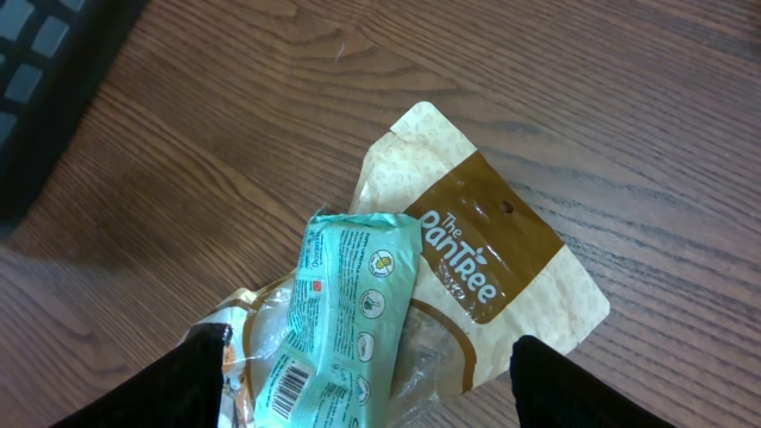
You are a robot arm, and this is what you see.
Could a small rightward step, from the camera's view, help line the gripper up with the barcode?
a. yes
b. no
b
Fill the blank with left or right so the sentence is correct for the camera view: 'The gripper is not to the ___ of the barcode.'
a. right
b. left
b
